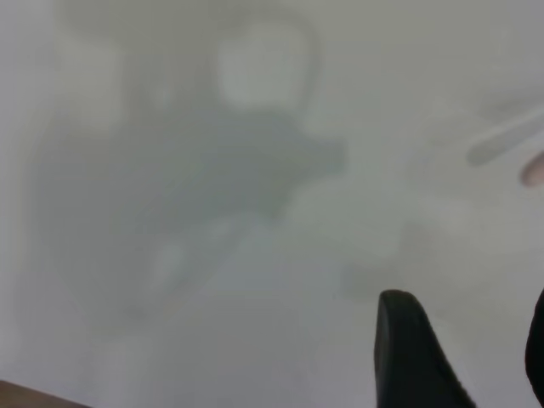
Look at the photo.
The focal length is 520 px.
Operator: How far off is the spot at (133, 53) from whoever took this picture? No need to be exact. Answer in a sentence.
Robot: The range from the camera to the spot at (133, 53) is 28cm.
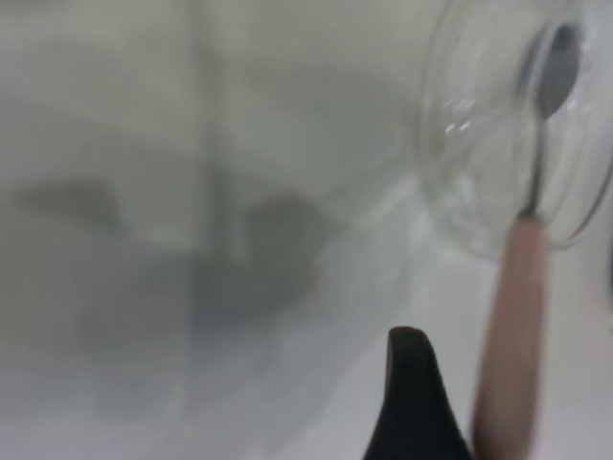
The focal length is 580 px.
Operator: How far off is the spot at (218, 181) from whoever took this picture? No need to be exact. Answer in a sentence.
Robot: The range from the camera to the spot at (218, 181) is 12cm.
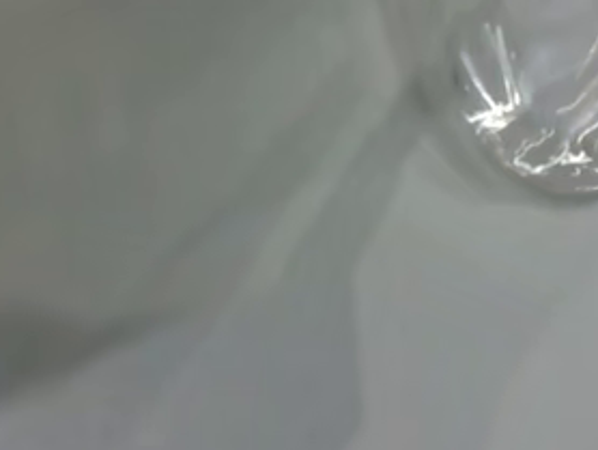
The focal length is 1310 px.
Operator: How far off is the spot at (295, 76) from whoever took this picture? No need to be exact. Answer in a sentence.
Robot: The range from the camera to the spot at (295, 76) is 15cm.
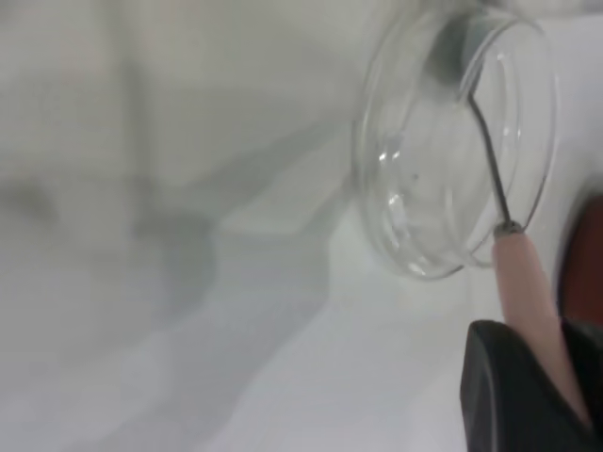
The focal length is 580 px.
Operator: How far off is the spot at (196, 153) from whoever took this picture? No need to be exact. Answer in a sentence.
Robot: The range from the camera to the spot at (196, 153) is 13cm.
